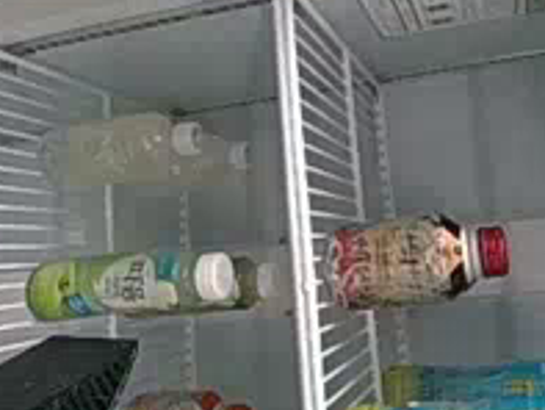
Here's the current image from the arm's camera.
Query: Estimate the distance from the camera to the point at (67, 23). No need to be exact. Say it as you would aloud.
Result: fifty-two centimetres
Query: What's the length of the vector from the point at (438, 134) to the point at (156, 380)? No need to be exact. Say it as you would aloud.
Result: forty-six centimetres
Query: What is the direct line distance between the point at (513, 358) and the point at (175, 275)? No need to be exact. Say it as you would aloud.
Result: forty-one centimetres
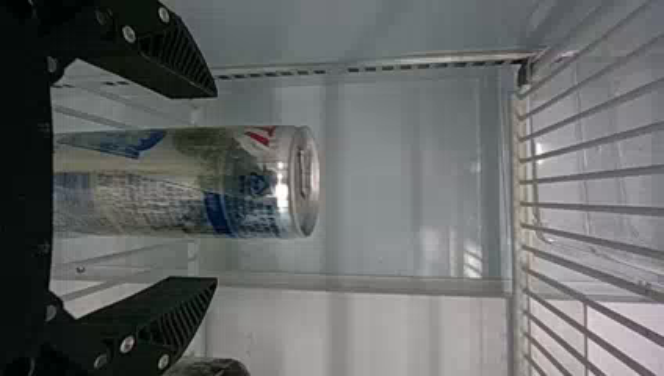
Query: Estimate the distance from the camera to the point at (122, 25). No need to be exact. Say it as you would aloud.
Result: eleven centimetres
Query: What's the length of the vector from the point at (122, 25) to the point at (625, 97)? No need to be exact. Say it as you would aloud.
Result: twenty-one centimetres
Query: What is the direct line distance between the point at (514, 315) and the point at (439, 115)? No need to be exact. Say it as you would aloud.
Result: seventeen centimetres
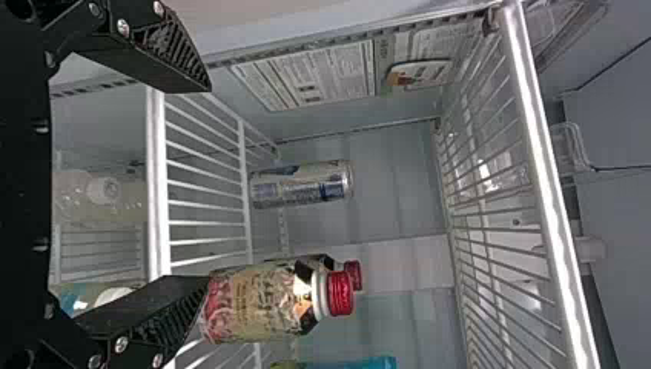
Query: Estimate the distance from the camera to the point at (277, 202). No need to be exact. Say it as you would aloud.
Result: forty-three centimetres
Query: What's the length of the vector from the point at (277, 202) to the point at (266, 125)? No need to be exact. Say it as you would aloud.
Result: thirteen centimetres
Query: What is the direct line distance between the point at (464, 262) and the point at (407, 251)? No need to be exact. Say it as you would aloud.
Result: nine centimetres
